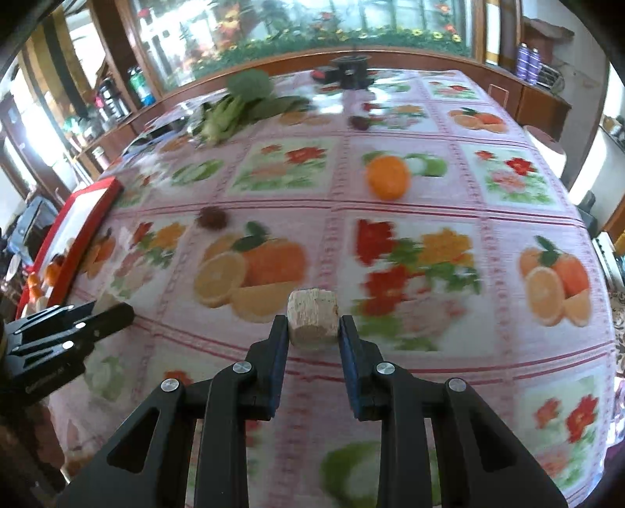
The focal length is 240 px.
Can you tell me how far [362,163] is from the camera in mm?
212

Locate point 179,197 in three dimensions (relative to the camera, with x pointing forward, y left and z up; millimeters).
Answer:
(237, 148, 71)

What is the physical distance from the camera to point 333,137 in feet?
0.808

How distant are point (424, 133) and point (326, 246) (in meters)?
0.194

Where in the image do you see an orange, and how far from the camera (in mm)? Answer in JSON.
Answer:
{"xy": [388, 177], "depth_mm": 160}

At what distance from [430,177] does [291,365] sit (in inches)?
7.41

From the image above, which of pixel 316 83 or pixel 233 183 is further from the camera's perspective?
pixel 316 83

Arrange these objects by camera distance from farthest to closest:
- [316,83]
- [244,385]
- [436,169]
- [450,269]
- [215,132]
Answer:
1. [316,83]
2. [215,132]
3. [436,169]
4. [450,269]
5. [244,385]

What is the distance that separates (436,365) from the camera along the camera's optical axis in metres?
0.110

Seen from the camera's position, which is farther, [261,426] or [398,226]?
[398,226]

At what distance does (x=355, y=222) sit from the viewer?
173mm

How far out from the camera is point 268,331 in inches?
5.53

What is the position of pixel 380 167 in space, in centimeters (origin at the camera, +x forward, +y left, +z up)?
(16.1, -5.1, 6.8)

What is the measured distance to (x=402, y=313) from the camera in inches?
5.17

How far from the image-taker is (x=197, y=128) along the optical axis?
12.22 inches

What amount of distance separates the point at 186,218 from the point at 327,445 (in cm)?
22.2

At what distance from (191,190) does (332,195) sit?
15.9 cm

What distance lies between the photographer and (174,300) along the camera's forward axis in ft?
0.536
